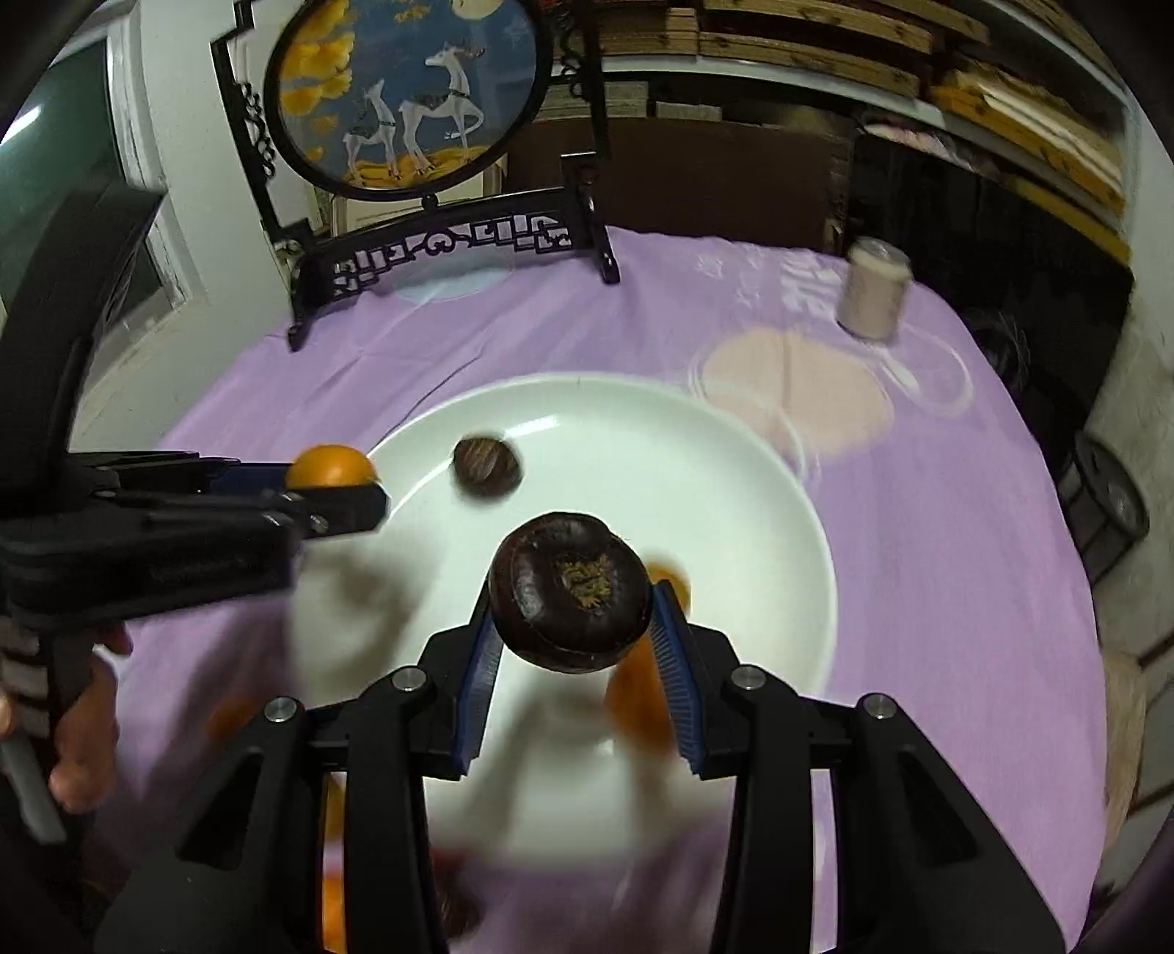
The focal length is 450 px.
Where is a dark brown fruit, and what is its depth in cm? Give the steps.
Position in the image: (569, 588)
Opposite edges: (507, 536), (624, 653)
Span in pixels = √((624 - 507)² + (653 - 536)²) = 165 px
True span ≈ 4.1 cm
Depth = focal length × true span / span in pixels = 450 × 4.1 / 165 = 11.2 cm
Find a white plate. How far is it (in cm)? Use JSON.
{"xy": [670, 472], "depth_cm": 25.0}
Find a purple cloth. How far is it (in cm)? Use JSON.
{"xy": [963, 588], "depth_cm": 18.3}
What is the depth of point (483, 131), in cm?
35.9
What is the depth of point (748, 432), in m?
0.235
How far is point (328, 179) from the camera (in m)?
0.352
